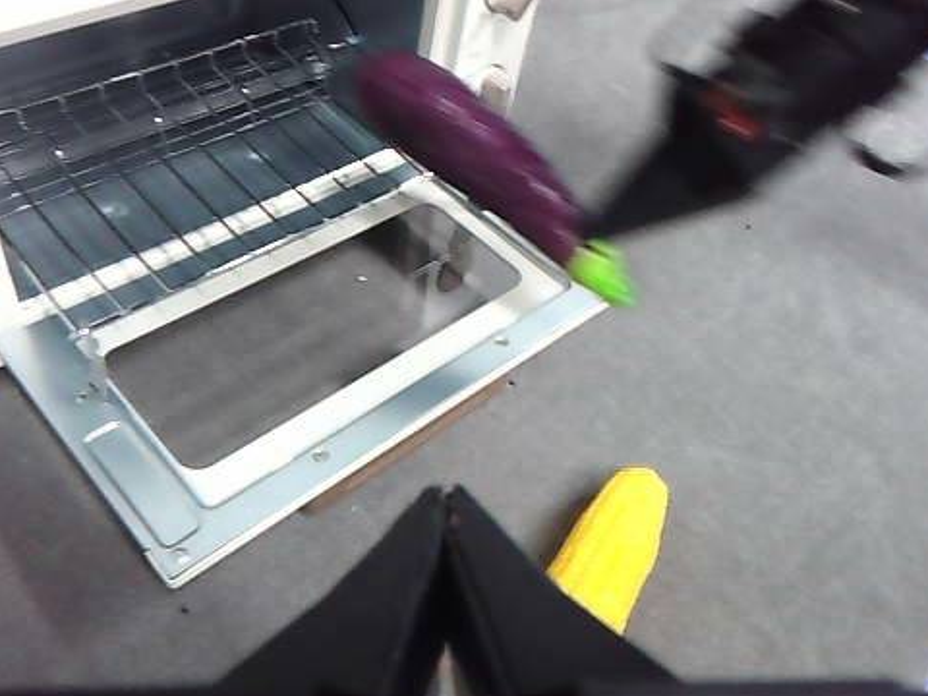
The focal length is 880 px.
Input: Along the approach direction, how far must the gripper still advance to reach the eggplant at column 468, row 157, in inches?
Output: about 10.4 in
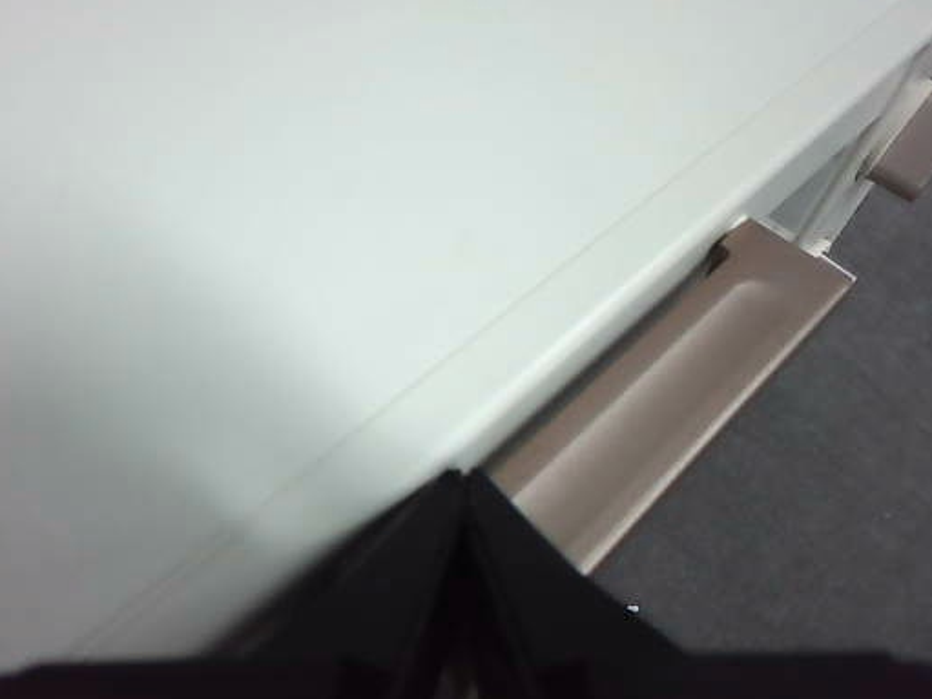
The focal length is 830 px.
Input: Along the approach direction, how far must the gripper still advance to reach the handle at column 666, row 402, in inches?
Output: about 1.4 in
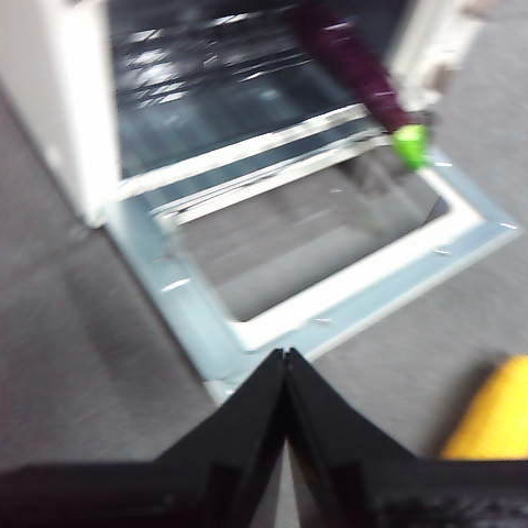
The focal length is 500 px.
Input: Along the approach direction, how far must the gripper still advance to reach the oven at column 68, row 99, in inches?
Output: about 6.5 in
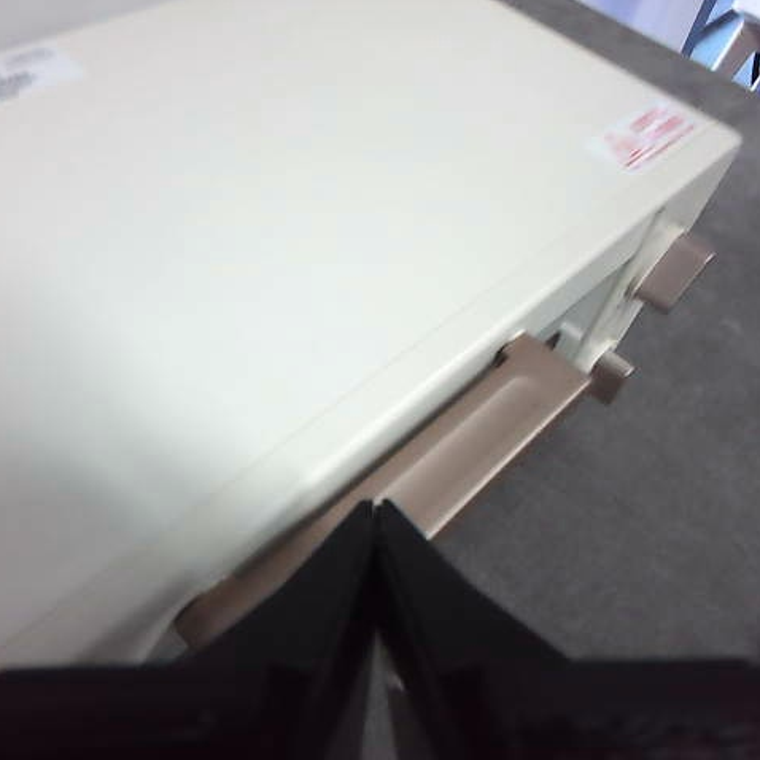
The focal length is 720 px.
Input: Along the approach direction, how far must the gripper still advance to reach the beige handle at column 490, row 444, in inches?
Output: about 3.0 in
